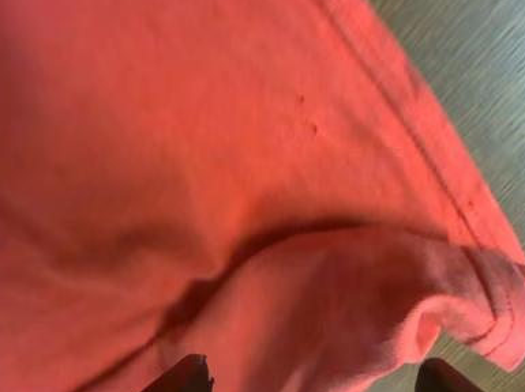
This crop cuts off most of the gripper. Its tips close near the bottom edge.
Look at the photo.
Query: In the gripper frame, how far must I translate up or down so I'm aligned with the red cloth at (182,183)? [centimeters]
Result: That's 0.6 cm up, gripper frame.
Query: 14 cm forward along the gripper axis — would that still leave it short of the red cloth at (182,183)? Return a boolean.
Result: False
